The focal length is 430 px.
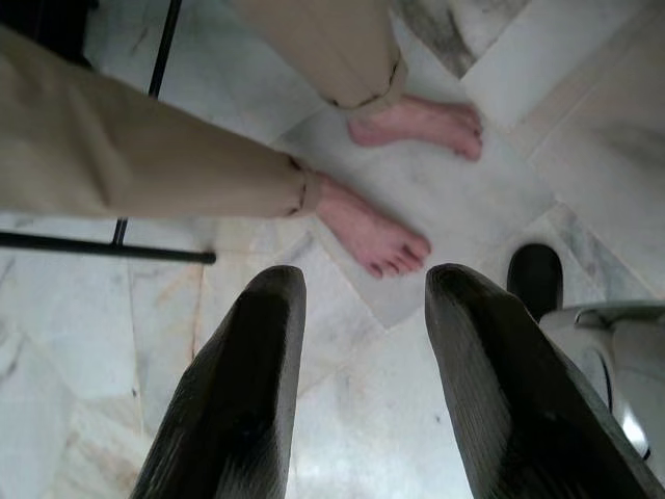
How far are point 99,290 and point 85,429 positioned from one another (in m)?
0.294

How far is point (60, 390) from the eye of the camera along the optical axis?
0.890 meters

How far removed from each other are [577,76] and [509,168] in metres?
0.162

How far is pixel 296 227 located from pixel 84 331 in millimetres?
527

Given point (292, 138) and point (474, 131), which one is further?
point (292, 138)

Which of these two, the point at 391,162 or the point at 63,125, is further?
the point at 391,162

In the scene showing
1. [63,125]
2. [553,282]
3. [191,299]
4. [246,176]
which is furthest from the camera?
[191,299]

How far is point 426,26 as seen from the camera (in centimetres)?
67.5

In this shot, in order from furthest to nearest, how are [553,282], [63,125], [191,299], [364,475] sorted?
1. [191,299]
2. [364,475]
3. [553,282]
4. [63,125]

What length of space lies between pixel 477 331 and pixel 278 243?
2.193 ft

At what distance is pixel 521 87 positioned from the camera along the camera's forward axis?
2.065 ft

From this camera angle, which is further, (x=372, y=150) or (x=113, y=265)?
(x=113, y=265)

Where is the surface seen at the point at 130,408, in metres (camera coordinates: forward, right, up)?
(0.831, -0.406, -0.330)

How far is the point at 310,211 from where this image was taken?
0.600m

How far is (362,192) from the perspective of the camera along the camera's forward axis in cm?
68.5

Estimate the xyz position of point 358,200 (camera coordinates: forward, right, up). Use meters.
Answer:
(0.639, 0.038, 0.066)

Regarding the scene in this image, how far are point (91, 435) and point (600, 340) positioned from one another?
957 millimetres

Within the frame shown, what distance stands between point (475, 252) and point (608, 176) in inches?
8.29

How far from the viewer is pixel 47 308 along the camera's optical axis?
904mm

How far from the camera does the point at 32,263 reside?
91.9 centimetres

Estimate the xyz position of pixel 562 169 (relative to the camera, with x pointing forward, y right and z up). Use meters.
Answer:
(0.607, 0.333, 0.106)

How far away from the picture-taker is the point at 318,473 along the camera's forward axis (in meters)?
0.692

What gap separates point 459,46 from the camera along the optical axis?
0.657m
